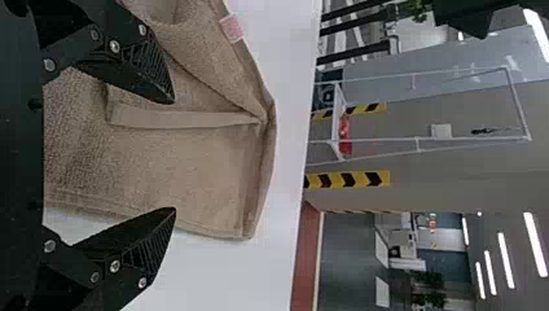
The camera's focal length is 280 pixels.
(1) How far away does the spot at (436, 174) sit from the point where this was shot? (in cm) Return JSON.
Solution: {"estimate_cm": 189}
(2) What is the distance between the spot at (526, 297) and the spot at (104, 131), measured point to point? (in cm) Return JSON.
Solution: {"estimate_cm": 797}
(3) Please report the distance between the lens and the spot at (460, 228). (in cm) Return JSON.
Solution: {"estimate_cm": 1189}
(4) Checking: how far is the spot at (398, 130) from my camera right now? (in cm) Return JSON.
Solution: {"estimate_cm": 216}
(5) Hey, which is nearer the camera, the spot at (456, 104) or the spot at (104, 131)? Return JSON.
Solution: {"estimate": "spot at (104, 131)"}
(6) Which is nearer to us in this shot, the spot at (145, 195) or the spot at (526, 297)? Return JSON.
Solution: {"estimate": "spot at (145, 195)"}
